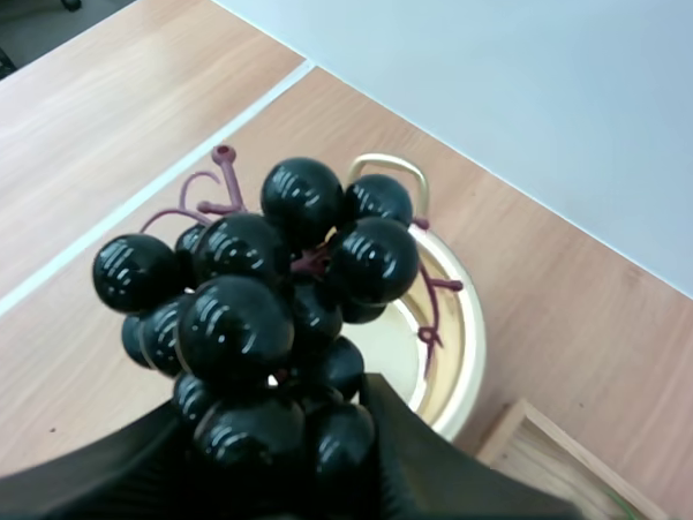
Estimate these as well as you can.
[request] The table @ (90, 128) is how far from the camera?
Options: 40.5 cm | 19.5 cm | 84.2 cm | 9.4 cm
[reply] 40.5 cm
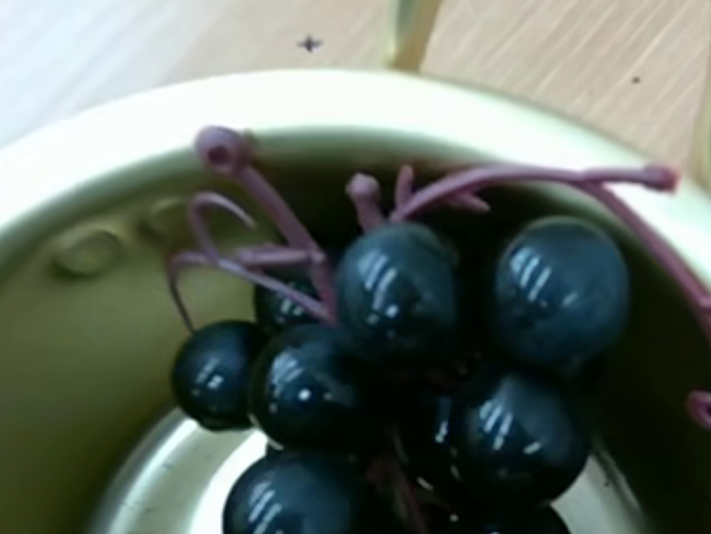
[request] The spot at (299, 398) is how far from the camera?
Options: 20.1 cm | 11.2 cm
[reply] 11.2 cm
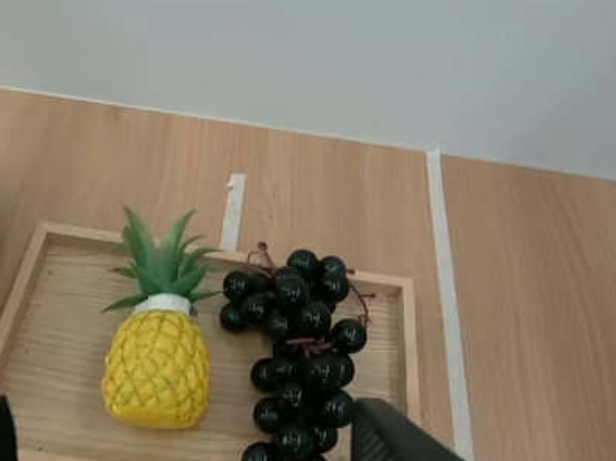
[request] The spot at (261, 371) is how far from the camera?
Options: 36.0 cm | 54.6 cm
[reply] 36.0 cm
